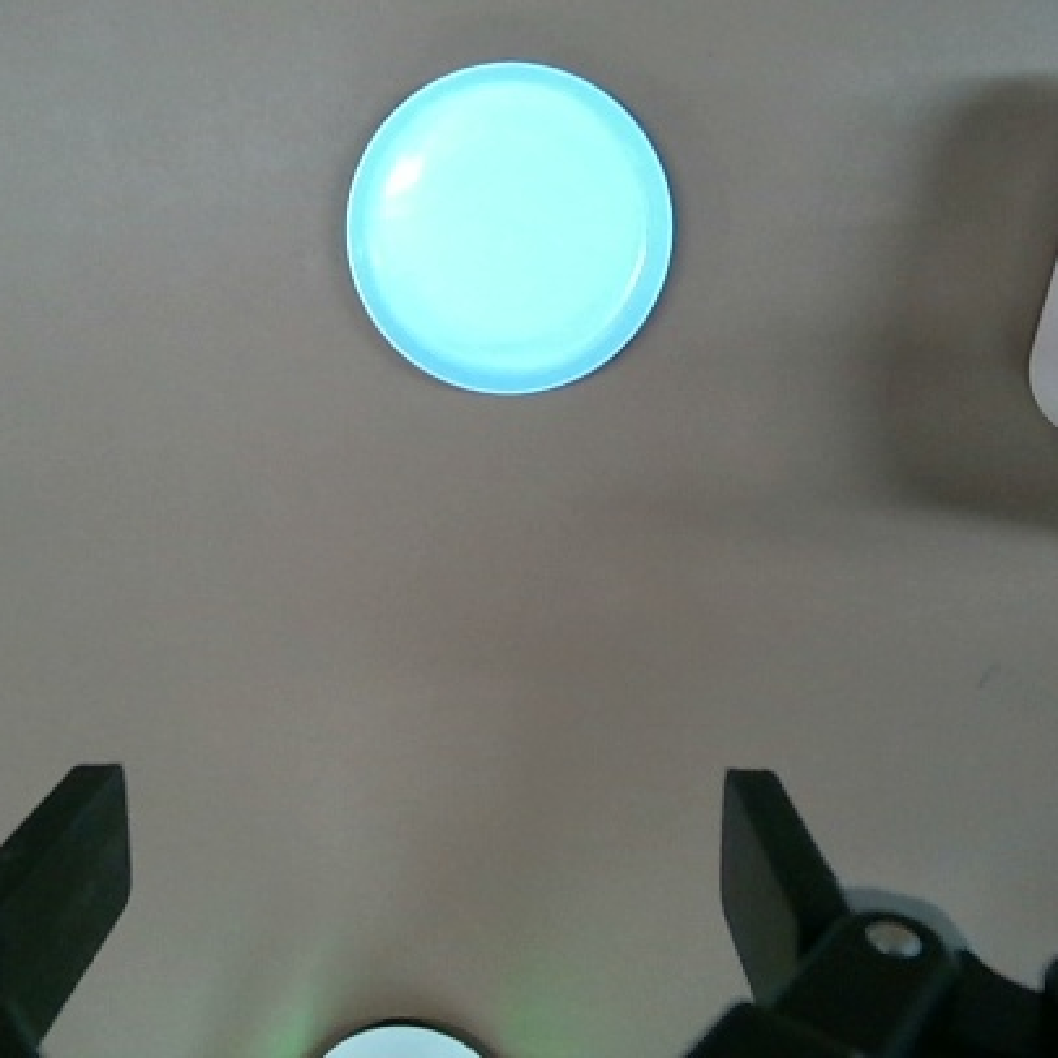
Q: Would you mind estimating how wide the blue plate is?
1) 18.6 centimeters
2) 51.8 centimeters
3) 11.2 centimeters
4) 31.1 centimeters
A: 1) 18.6 centimeters
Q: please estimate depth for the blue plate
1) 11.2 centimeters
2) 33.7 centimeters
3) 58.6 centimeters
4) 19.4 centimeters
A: 3) 58.6 centimeters
